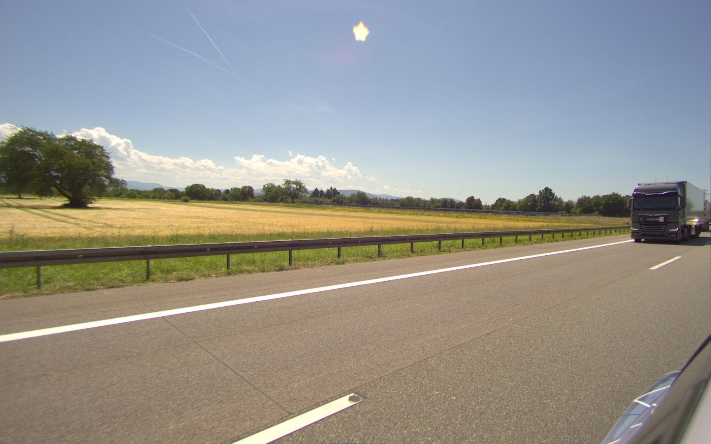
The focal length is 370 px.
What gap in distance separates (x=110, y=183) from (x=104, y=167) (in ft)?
9.66

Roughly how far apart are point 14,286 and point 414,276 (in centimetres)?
859

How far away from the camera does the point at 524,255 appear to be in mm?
14215

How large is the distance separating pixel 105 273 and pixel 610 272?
44.0 feet

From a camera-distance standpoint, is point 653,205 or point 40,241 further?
point 653,205

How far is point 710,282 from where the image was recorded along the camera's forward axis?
27.7 ft

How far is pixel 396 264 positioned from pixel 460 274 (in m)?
2.30

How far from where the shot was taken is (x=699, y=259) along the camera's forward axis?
42.7ft

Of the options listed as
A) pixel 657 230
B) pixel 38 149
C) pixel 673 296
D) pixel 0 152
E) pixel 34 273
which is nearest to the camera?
pixel 673 296

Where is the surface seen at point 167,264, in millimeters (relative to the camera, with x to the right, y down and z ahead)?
(-5383, 1317, 10805)

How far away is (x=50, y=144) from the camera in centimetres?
5553

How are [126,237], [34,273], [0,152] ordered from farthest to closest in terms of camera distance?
[0,152], [126,237], [34,273]

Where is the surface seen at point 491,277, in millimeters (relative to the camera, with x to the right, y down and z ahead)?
(3409, 1388, 8892)

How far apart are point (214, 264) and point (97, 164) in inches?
2678

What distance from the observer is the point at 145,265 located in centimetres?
1054

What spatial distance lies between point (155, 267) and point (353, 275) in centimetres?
580

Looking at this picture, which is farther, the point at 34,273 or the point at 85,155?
the point at 85,155

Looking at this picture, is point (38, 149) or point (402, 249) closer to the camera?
point (402, 249)

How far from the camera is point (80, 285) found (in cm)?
753

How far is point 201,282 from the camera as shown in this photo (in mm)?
8109

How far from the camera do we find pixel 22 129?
2273 inches

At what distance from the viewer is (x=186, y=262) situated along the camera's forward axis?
1153cm

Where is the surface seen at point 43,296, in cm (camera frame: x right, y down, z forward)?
(-549, 135, 658)
